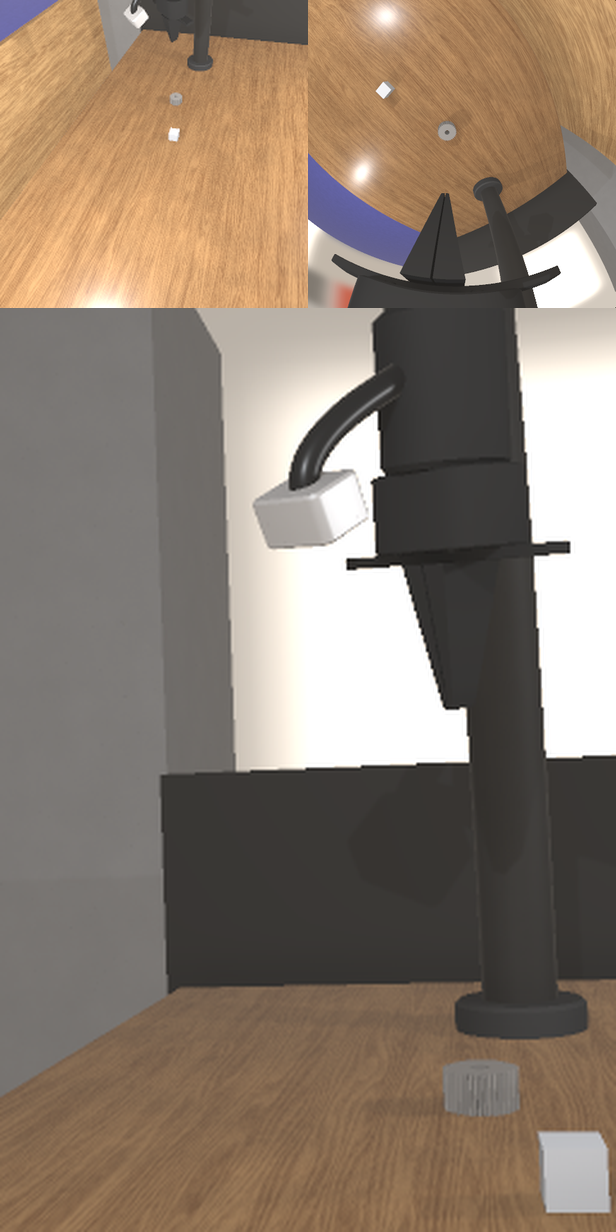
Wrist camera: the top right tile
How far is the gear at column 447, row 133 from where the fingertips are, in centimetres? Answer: Close to 18.7 centimetres.
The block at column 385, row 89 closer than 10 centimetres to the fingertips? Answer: Nope
